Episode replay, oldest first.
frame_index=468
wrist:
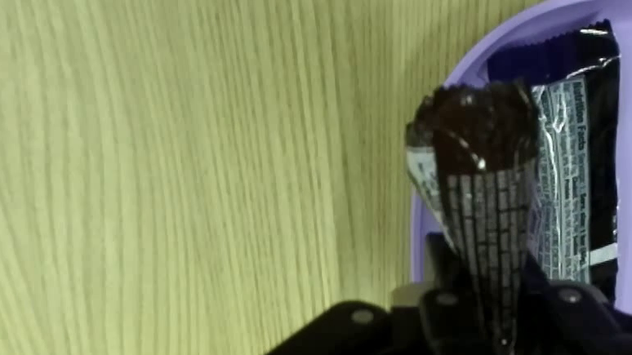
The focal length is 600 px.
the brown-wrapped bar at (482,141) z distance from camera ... 12.3 centimetres
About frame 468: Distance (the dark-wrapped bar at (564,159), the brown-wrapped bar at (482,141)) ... 10.3 centimetres
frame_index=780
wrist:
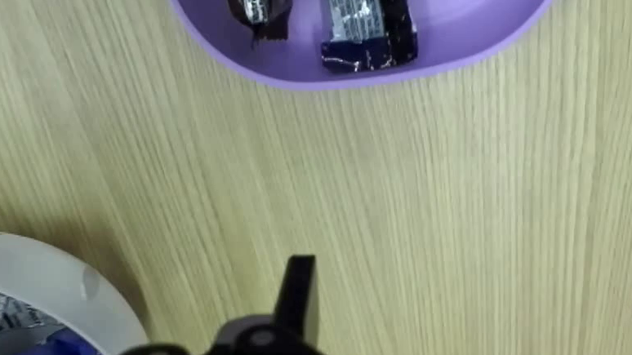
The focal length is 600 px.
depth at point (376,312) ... 39.1 centimetres
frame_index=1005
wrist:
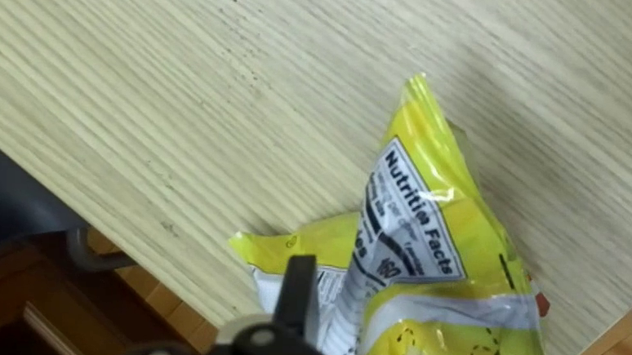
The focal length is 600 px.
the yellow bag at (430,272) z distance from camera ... 17.4 centimetres
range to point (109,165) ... 29.4 centimetres
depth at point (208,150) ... 27.5 centimetres
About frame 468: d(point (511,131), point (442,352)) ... 5.0 centimetres
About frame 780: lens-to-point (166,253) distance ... 37.4 centimetres
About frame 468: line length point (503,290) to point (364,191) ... 11.2 centimetres
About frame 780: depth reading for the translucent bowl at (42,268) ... 30.5 centimetres
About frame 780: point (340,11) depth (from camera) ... 28.2 centimetres
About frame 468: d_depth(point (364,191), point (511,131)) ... 11.7 centimetres
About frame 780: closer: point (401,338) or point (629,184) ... Point (629,184)
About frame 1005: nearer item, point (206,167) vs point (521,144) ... Point (521,144)
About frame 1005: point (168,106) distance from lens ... 27.7 centimetres
